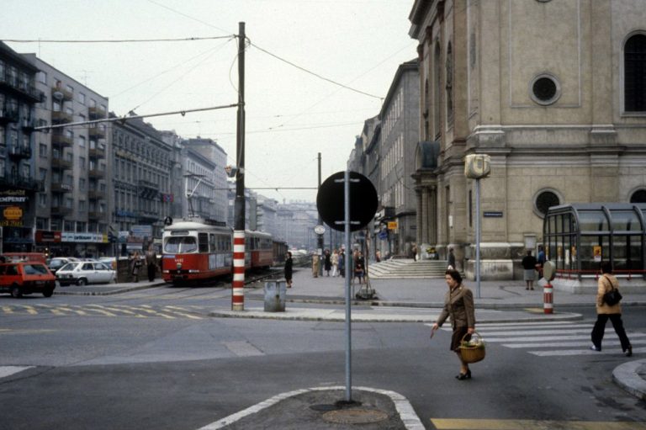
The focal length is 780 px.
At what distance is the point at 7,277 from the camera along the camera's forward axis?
31.1 m

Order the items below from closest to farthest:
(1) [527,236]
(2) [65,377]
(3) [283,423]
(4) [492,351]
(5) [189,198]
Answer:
(3) [283,423], (2) [65,377], (4) [492,351], (1) [527,236], (5) [189,198]

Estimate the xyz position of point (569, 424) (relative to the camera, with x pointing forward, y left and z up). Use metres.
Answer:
(8.06, -2.54, -2.17)

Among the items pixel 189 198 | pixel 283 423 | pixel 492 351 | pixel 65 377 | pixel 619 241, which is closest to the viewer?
pixel 283 423

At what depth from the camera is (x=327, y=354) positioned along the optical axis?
524 inches

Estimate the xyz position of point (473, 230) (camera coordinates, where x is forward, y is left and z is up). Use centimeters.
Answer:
(3944, -760, -81)

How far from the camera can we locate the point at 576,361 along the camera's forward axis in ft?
41.4

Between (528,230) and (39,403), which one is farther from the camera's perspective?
(528,230)

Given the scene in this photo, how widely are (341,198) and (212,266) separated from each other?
32190 mm

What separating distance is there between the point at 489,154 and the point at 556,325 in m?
19.1

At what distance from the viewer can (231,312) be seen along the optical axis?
69.2 feet

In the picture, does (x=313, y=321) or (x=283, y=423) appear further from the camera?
(x=313, y=321)

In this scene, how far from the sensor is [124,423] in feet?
26.0

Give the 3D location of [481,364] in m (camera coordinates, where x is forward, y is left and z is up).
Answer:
(12.23, -2.49, -2.35)

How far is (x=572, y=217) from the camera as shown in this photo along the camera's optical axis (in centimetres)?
3042

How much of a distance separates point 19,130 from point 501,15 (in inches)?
1764

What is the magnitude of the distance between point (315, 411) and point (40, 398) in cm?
341

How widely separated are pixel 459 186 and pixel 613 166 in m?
8.19

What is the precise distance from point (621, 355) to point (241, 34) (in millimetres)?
14498

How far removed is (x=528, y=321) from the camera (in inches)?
776

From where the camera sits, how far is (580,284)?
29719 mm

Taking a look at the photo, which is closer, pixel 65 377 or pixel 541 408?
pixel 541 408

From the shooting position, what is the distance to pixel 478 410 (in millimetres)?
8734
